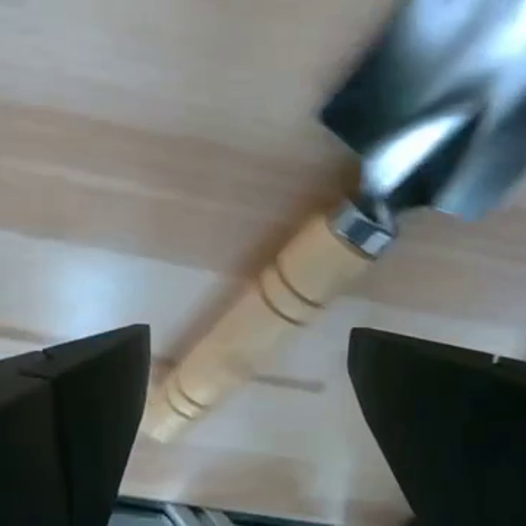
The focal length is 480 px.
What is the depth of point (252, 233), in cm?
12.4
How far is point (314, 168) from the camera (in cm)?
11.1
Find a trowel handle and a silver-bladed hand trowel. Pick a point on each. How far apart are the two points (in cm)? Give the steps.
Trowel handle: at (317, 263), depth: about 11.2 cm
Silver-bladed hand trowel: at (479, 73), depth: about 9.0 cm
Offset across the image: about 4.5 cm
Depth offset = 11.2 - 9.0 = 2.2 cm
Straight-line distance = sqrt(offset across the image^2 + depth offset^2) = sqrt(4.5^2 + 2.2^2) = 5.0 cm
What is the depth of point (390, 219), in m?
0.106
